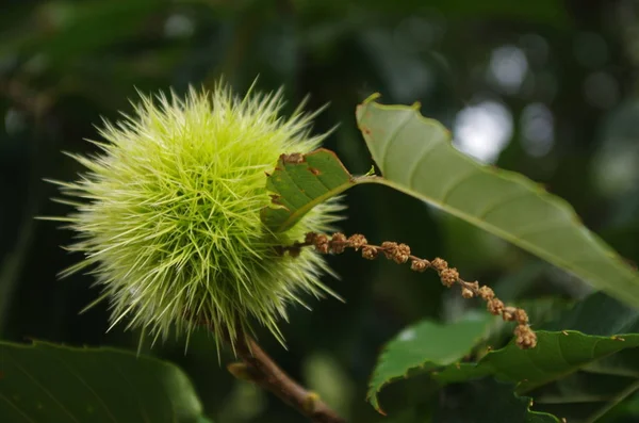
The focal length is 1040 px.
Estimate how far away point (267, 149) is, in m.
0.252
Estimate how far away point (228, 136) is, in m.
0.249
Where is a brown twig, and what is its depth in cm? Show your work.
Position in the image: (421, 266)
Edge pixels: (310, 232), (536, 335)
Size in the image = √((536 - 310)² + (335 - 232)²) = 248 px
Actual size ≈ 5.3 cm
Distance = focal length × actual size / size in the image = 1040 × 5.3 / 248 = 22.2 cm
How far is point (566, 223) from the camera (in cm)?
19.8
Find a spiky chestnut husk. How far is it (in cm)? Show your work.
Position in the image: (195, 213)
Edge pixels: (189, 332), (197, 92)
Size in the image = √((197 - 189)² + (332 - 92)²) = 240 px
Actual size ≈ 5.7 cm
Distance = focal length × actual size / size in the image = 1040 × 5.7 / 240 = 24.7 cm
